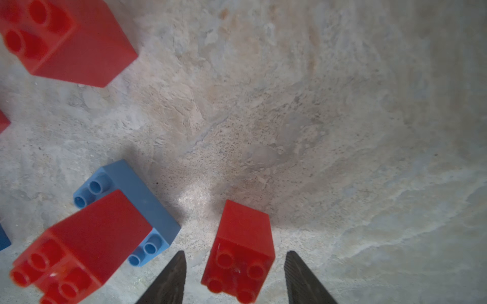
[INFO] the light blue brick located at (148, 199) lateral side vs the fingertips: Left
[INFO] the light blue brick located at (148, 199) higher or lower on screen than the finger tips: Higher
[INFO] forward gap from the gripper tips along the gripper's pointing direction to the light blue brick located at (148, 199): 3.1 cm
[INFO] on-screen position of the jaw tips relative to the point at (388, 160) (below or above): Below
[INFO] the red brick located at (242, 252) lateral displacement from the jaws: 0.2 cm to the right
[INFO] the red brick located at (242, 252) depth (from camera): 8.5 cm
